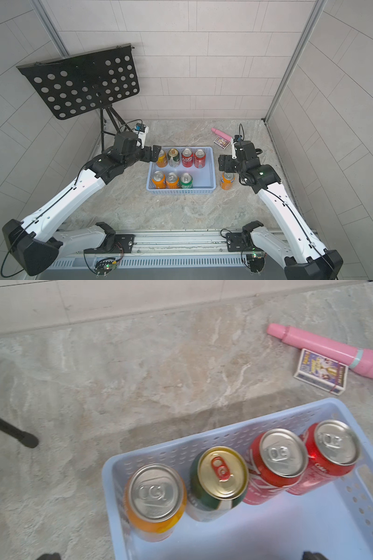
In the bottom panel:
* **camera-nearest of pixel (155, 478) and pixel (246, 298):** pixel (155, 478)
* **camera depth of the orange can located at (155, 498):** 24.4 cm
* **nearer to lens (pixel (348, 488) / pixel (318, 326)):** pixel (348, 488)
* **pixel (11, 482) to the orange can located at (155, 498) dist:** 23.0 cm
